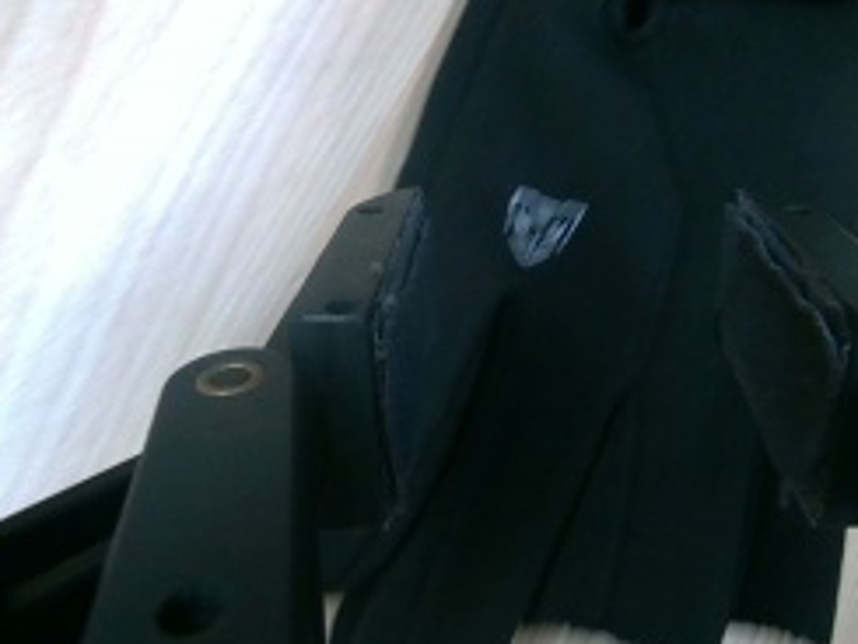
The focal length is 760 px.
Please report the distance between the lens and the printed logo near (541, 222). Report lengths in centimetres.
15.0cm
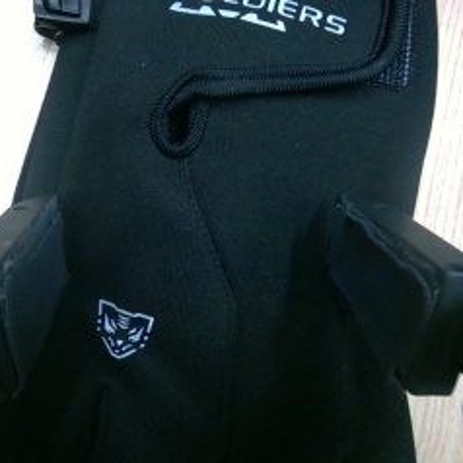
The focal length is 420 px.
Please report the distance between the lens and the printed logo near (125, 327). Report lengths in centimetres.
9.3cm
